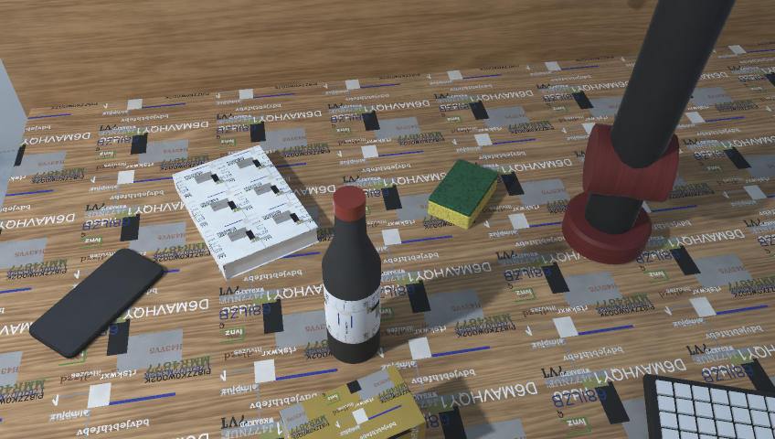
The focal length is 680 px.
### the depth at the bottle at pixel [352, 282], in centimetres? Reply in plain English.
66.6 centimetres, roughly.

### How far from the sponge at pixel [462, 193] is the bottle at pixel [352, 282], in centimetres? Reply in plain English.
roughly 30.2 centimetres

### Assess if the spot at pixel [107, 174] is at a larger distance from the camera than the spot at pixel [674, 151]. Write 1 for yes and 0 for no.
1

